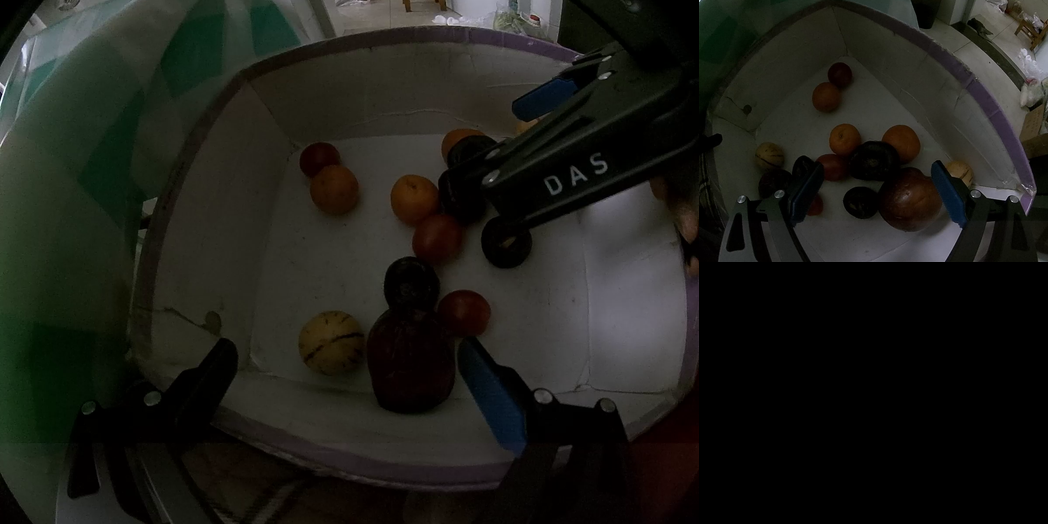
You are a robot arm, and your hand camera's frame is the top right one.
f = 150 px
For a two-finger grasp, how wide is the dark avocado-like fruit located at (875,160) in metres?
0.055

What distance separates the large reddish-brown fruit located at (910,199) from the camera in metres?
0.115

If I drew a straight line from the dark avocado-like fruit located at (875,160) to the large reddish-brown fruit located at (910,199), how long would it be in metres?
0.053

Which is closest to the camera between the dark avocado-like fruit located at (875,160) and the white box located at (999,108)?
white box

Between the small dark fruit located at (860,203) and the white box located at (999,108), how far is it in metres?
0.158

